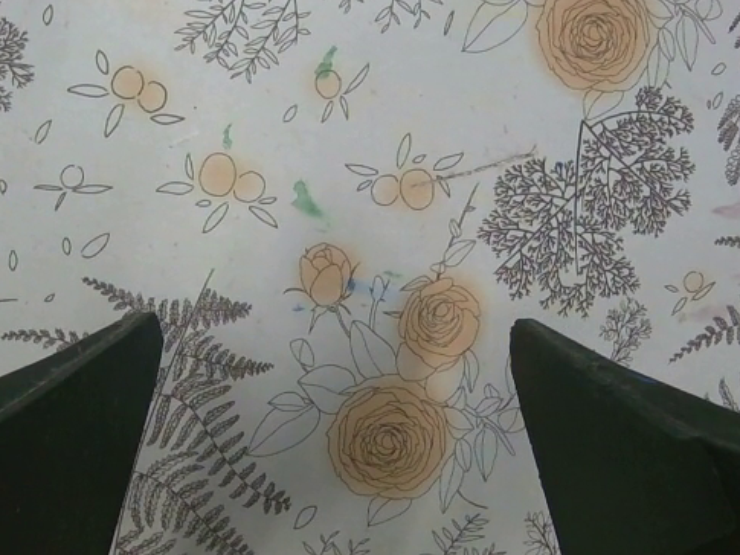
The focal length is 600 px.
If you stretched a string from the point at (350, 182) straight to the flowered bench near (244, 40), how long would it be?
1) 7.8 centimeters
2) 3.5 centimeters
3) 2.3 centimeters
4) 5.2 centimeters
4
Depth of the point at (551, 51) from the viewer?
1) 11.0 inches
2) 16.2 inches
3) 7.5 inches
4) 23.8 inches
3
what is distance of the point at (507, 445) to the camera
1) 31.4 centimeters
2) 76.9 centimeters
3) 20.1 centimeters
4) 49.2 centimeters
3
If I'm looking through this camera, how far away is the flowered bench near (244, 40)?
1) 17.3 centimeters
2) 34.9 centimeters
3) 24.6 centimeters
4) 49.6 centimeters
1
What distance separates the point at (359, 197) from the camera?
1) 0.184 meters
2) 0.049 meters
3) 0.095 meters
1
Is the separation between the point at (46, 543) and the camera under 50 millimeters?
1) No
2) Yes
1
